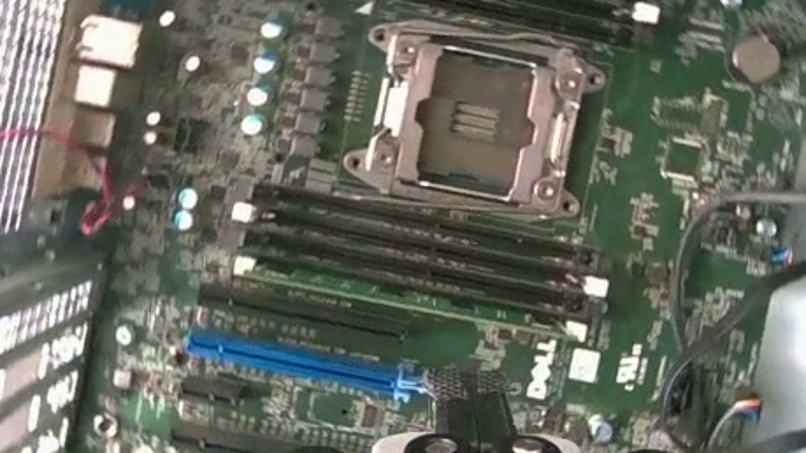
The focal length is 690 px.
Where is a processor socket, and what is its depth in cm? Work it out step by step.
Location: (476, 107)
Endpoints: (379, 101), (571, 138)
Apparent size = √((571 - 379)² + (138 - 101)²) = 196 px
Physical size ≈ 8.3 cm
Distance from the camera = focal length · physical size / apparent size = 690 · 8.3 / 196 = 29.2 cm
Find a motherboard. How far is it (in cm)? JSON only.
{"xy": [425, 130], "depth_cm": 29.5}
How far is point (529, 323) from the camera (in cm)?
29.6
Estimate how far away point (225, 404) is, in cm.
29.2
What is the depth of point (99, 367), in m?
0.297
